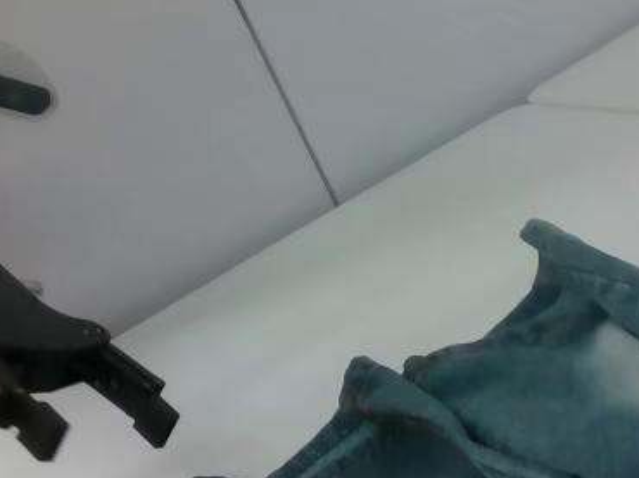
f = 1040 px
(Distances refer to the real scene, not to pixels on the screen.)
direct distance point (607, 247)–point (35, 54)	468 millimeters.
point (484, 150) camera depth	902 millimeters.
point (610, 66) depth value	948 millimeters.
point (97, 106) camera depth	858 millimeters.
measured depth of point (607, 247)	634 millimeters.
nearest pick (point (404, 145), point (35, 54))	Point (35, 54).
